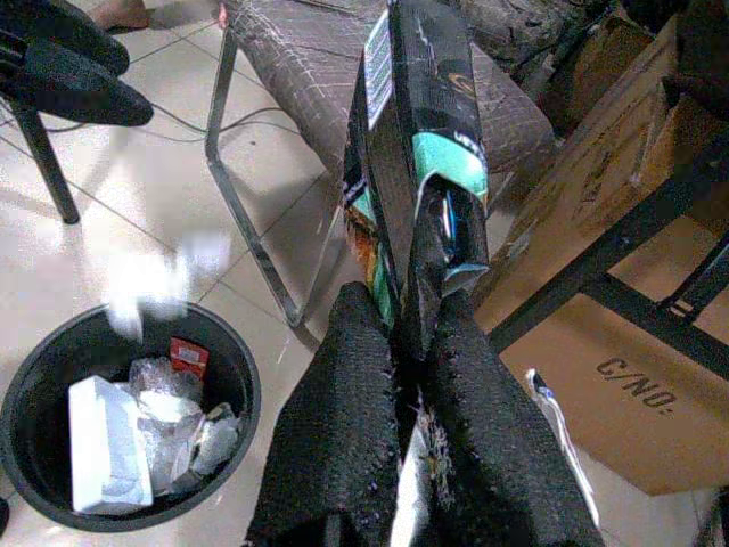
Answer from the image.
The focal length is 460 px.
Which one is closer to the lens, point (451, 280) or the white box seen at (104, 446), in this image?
Checking point (451, 280) against the white box seen at (104, 446), the one with less depth is point (451, 280).
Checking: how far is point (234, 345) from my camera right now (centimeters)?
The camera sees point (234, 345) at a depth of 56.8 centimeters.
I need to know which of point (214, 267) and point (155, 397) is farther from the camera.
In terms of distance to the camera, between point (214, 267) and point (155, 397) the larger belongs to point (214, 267).
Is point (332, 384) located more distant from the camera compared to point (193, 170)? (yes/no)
no
